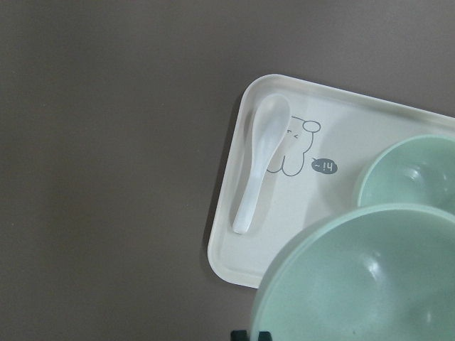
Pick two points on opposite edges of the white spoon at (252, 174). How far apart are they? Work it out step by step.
Physical size ~ 14.5 cm
Edges: (234, 231), (279, 95)
Size in pixels = sqrt((279 - 234)**2 + (231 - 95)**2) = 143 px
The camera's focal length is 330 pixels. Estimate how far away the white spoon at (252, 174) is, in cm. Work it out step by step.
Distance from the camera = focal length * physical size / size in pixels = 330 * 14.5 / 143 = 33.5 cm
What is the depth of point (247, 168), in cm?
34.5
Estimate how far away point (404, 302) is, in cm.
19.9
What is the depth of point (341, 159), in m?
0.35
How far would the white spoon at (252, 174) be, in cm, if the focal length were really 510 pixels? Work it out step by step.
Distance from the camera = focal length * physical size / size in pixels = 510 * 14.5 / 143 = 51.7 cm
